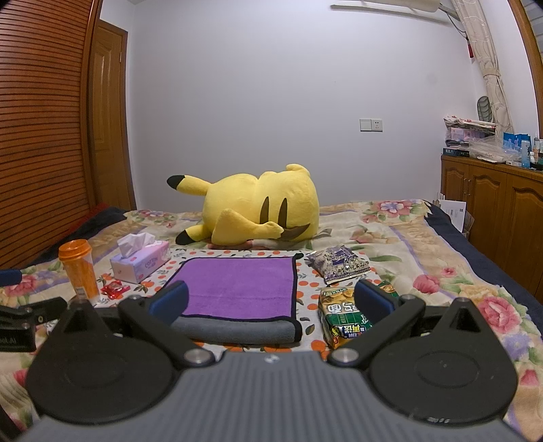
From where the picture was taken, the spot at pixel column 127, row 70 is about 1.71 metres away.
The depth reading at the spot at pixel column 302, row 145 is 1.75 metres.
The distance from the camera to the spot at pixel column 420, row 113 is 1.54 metres.
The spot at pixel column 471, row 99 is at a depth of 1.40 metres.
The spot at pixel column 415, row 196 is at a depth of 1.73 metres.
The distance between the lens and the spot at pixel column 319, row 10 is 1.42 metres.
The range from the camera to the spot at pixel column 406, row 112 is 1.56 metres.
